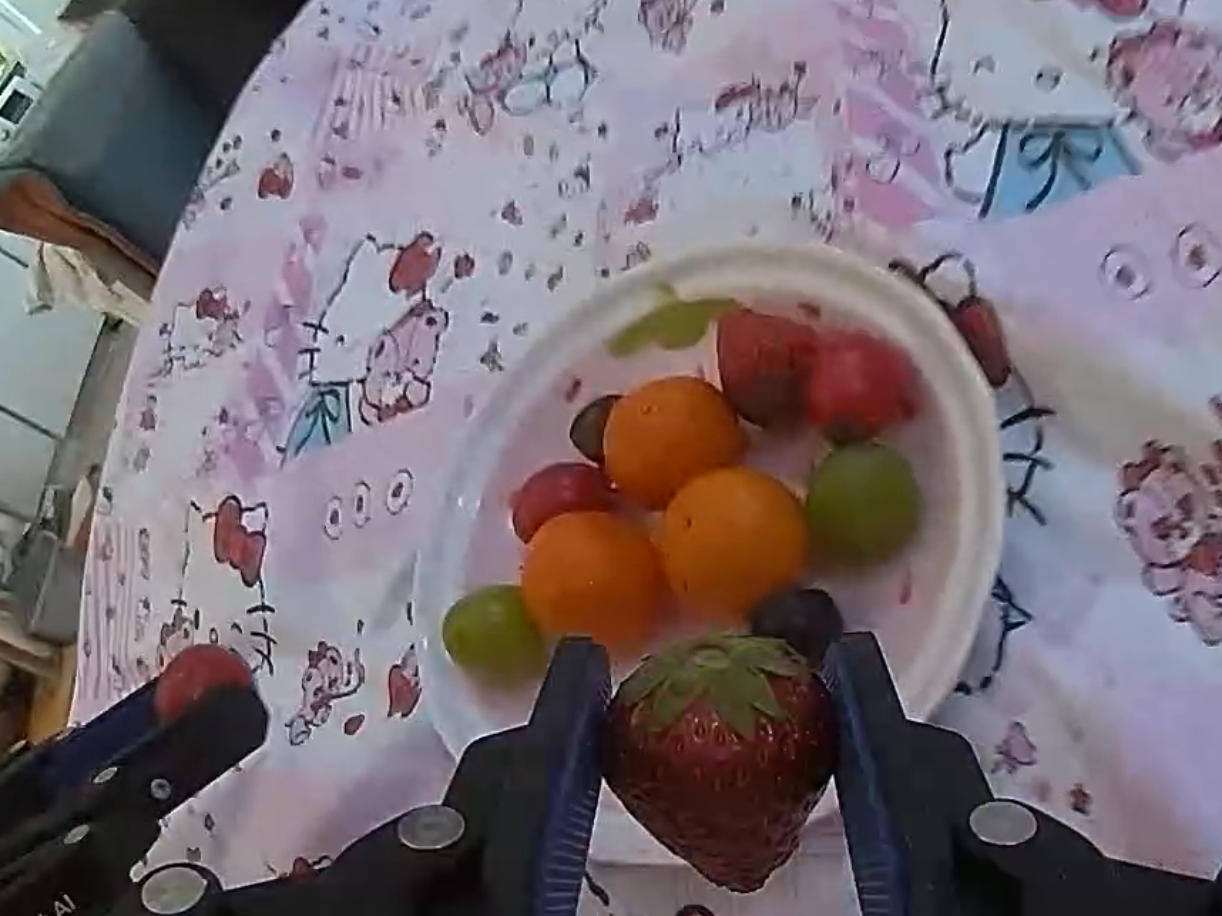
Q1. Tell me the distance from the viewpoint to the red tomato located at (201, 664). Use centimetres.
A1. That's 20.3 cm.

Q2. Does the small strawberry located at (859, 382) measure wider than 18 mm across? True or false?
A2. True.

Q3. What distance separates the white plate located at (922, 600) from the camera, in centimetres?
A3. Somewhere near 22.5 cm.

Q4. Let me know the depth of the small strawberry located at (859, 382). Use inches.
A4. The camera is 9.4 in from the small strawberry located at (859, 382).

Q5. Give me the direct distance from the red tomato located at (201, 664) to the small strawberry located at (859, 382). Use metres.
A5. Estimated: 0.197 m.

